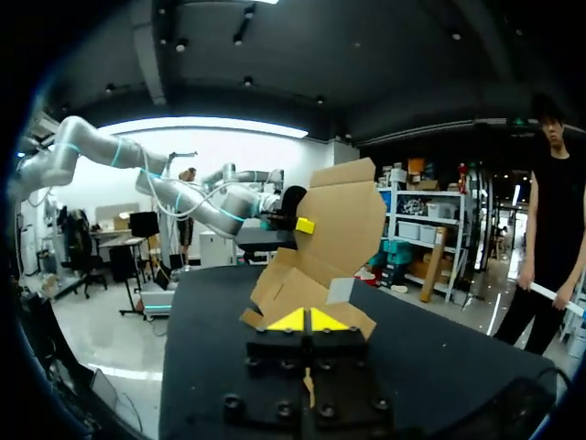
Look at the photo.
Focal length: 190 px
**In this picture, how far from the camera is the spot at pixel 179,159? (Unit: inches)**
99.1

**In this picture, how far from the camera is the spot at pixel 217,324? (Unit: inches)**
15.5

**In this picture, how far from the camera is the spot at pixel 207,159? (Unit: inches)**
108.5

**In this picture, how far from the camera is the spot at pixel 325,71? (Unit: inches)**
81.9

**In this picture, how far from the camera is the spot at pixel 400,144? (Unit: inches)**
121.8

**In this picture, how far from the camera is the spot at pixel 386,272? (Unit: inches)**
101.4

